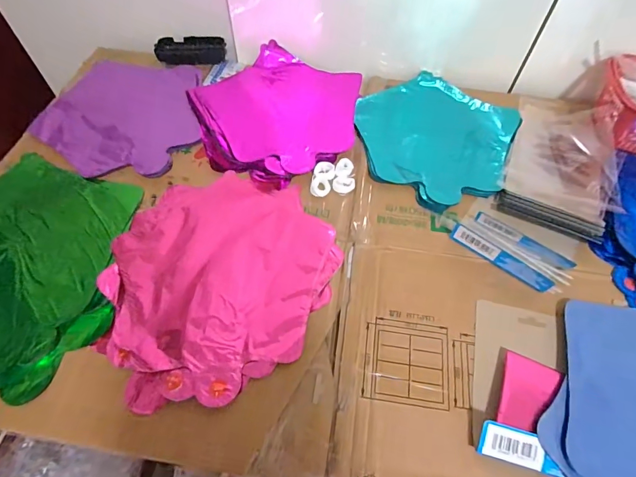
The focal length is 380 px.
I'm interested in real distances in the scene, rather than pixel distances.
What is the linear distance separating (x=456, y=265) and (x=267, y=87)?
16.10 inches

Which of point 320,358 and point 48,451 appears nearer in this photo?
point 320,358

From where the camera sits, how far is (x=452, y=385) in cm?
37.1

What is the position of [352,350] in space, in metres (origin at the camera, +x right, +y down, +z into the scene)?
(0.035, 0.112, 0.386)

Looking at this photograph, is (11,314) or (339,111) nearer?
(11,314)

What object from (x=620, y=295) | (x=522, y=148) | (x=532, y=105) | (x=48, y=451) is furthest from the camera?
(x=48, y=451)

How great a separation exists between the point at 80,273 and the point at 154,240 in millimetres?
81

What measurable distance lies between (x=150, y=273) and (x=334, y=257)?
0.654 feet

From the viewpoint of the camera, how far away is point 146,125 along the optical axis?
1.757ft

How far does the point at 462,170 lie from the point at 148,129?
1.407ft

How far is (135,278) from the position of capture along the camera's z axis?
16.20 inches

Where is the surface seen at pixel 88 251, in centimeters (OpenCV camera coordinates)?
(-25.7, 1.4, 42.9)

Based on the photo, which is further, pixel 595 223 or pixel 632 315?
pixel 595 223

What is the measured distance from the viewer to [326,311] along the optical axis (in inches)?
16.02

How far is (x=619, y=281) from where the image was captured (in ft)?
1.421

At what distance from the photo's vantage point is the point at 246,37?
0.630 m

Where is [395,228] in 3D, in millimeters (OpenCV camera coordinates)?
(94, -12, 466)

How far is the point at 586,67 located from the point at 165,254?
0.672 meters

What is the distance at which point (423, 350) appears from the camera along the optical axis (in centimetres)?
38.8

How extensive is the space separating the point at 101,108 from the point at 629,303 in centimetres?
70.6

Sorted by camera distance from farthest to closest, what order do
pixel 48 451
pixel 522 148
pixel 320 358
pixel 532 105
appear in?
1. pixel 48 451
2. pixel 532 105
3. pixel 522 148
4. pixel 320 358

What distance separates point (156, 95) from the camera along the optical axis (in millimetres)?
573

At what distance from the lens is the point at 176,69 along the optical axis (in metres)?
0.609
